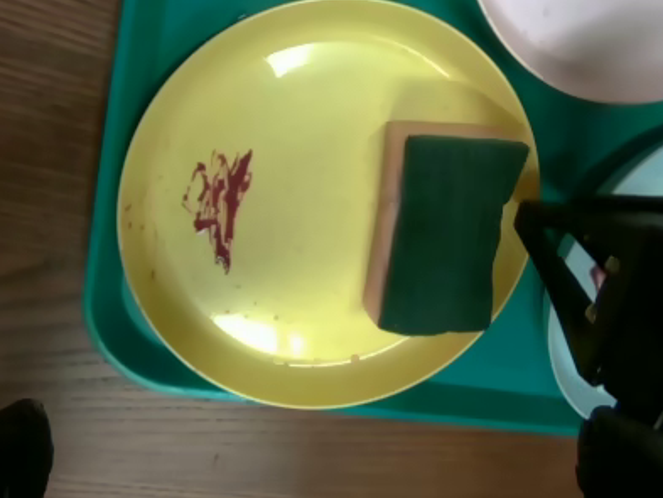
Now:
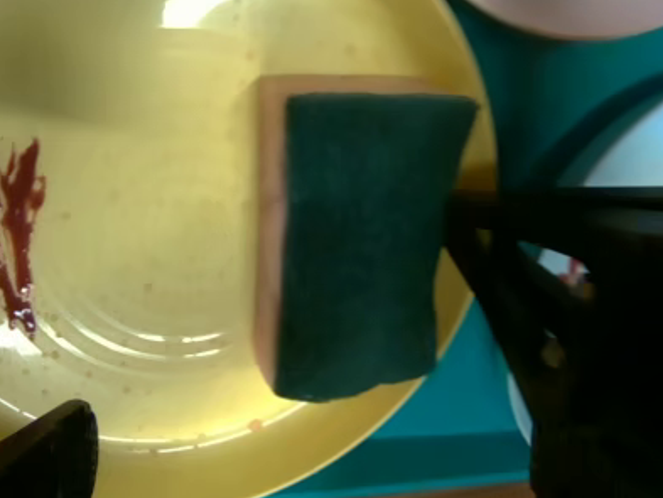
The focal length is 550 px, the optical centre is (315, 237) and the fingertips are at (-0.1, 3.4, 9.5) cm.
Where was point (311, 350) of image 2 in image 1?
[406, 298]
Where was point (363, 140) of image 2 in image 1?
[452, 166]
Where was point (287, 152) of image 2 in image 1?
[403, 170]
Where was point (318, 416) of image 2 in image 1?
[398, 357]
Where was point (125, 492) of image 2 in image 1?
[267, 385]
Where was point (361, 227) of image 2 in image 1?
[446, 222]
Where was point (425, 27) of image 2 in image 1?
[496, 95]
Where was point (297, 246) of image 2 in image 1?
[403, 230]
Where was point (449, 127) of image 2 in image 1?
[508, 161]
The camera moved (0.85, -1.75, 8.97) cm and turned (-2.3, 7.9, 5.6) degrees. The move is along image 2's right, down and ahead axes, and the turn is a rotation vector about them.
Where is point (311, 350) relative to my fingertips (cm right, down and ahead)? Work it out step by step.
Same point in image 1: (406, 298)
Lens distortion: small
With the camera's turn undone = (406, 298) rotated by (2.3, -7.9, -5.6) degrees = (334, 270)
Disparity in y = 270 - 350 = -80 px
Pixels from centre = 270 - 237 = 33 px
Depth = (focal length * move down - pixels from centre * move ahead) / disparity = (550 * (-1.75) - 33 * 8.97) / (-80) = (-962.5 - 296.01) / (-80) = -1258.51 / (-80) = 15.7 cm
Right of the camera = (x - centre x) * depth / focal length = (311 - 315) * 15.7 / 550 = -0.1 cm
Down from the camera = (y - centre y) * depth / focal length = (350 - 237) * 15.7 / 550 = 3.2 cm
From the fingertips = (right, down, depth) - fingertips = (-0.1, 3.2, 15.7) - (-0.1, 3.4, 9.5) = (0.0, -0.2, 6.2) cm
Would closing now pinch that exact spot? no
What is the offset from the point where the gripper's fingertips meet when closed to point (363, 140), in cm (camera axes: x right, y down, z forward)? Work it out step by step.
Same point in image 1: (452, 166)
Lens distortion: small
With the camera's turn undone = (452, 166) rotated by (2.3, -7.9, -5.6) degrees = (366, 136)
Disparity in y = 136 - 140 = -4 px, too small to triangulate
Depth ~ 14.1 cm
Right of the camera = (x - centre x) * depth / focal length = (363 - 315) * 14.1 / 550 = 1.2 cm
Down from the camera = (y - centre y) * depth / focal length = (140 - 237) * 14.1 / 550 = -2.5 cm
From the fingertips = (right, down, depth) - fingertips = (1.2, -2.5, 14.1) - (-0.1, 3.4, 9.5) = (1.3, -5.9, 4.6) cm
Would closing now pinch that exact spot? no
